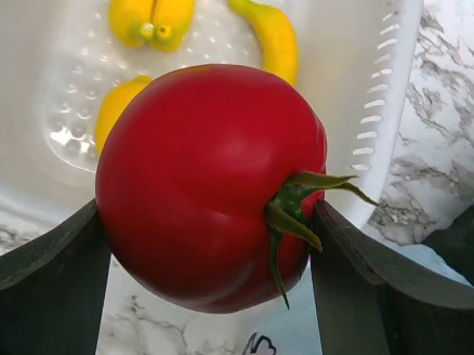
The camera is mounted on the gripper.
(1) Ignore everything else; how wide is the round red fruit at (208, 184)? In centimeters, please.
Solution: 5.1 cm
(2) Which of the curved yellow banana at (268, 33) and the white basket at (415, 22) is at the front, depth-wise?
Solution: The white basket
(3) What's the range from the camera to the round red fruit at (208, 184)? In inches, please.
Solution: 4.3 in
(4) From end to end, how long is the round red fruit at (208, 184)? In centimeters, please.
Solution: 7.3 cm
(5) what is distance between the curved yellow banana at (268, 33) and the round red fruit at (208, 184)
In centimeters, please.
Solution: 31.5 cm
